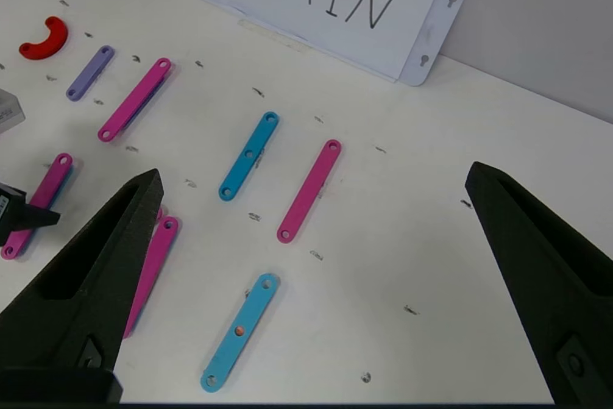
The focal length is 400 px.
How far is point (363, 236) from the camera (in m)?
0.408
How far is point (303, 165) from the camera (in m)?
0.442
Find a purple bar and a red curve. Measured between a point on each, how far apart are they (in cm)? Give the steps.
Purple bar: pixel (91, 73), depth ≈ 50.0 cm
Red curve: pixel (58, 40), depth ≈ 52.4 cm
Difference in the image plane ≈ 7.6 cm
Depth difference = 52.4 - 50.0 = 2.4 cm
Total distance = sqrt(difference in the image plane^2 + depth difference^2) = sqrt(7.6^2 + 2.4^2) = 8.0 cm
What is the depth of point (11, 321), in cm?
8.2
